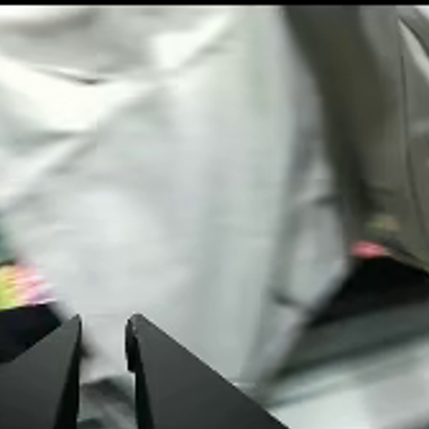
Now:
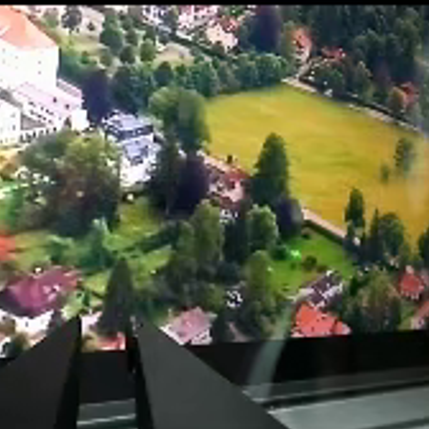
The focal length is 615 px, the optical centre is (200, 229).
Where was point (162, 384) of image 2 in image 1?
on the gripper
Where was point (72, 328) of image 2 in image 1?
on the gripper
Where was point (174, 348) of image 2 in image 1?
on the gripper
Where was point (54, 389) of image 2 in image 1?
on the gripper
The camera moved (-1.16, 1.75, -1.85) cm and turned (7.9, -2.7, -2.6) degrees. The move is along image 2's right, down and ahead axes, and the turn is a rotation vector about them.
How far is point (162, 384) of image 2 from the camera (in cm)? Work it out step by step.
In image 1: it moves with the camera, so can't triangulate
Estimated depth ≈ 11.8 cm
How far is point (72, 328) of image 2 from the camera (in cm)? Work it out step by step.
In image 1: it moves with the camera, so can't triangulate
Estimated depth ≈ 14.9 cm
